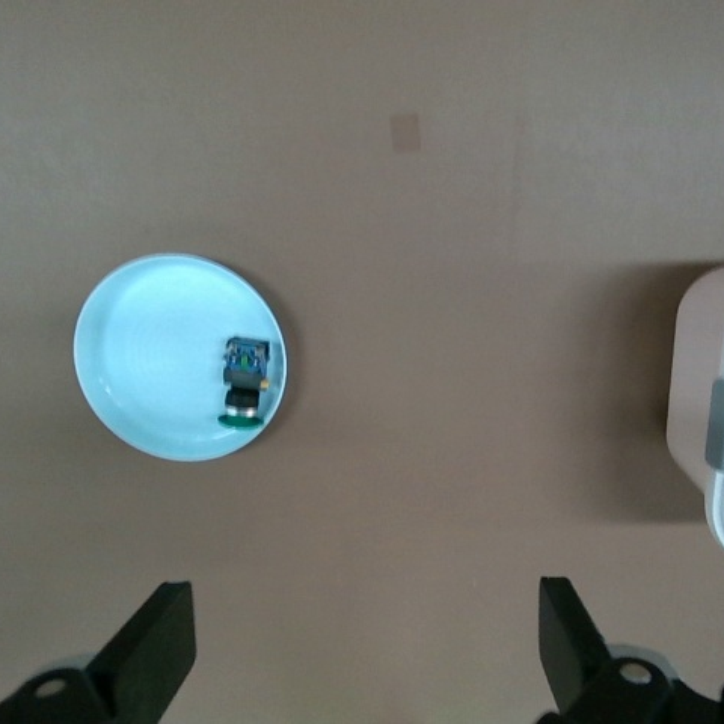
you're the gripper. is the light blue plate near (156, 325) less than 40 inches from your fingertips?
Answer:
Yes.
